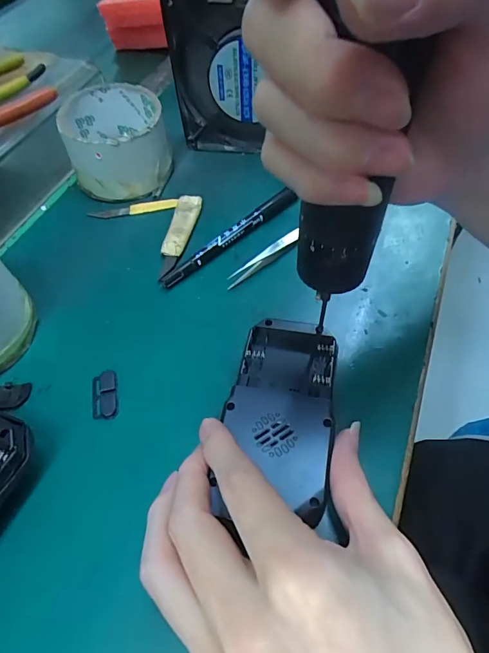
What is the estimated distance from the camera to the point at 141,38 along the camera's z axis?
0.493 metres

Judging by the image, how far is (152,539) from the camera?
17.1 centimetres

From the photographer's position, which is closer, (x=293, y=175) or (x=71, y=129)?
(x=293, y=175)

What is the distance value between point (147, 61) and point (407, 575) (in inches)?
23.46

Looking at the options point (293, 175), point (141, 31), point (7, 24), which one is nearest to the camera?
point (293, 175)

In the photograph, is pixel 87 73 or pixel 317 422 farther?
pixel 87 73

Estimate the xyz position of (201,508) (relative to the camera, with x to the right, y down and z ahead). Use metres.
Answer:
(-0.018, 0.076, 0.171)

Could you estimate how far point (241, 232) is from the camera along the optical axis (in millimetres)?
306

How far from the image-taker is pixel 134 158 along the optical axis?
0.311 m

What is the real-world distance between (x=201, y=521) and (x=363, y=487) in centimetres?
7.5

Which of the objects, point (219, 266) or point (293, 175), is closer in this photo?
point (293, 175)

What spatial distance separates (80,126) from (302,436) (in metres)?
0.312

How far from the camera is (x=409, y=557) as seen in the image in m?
0.160

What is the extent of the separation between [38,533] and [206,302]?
0.164m

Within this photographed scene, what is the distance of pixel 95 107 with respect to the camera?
0.346 m

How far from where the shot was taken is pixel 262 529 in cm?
14.3

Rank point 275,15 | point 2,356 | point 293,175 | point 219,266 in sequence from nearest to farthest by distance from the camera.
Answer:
point 275,15
point 293,175
point 2,356
point 219,266

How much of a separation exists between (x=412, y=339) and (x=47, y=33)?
2.285 ft

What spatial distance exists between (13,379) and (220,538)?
0.557 feet

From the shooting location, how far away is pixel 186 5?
0.287 metres

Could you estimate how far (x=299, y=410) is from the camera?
213 millimetres

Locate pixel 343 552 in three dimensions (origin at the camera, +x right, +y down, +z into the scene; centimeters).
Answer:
(3.5, 8.1, 14.7)

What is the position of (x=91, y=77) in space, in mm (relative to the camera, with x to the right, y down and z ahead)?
(-132, -215, 356)
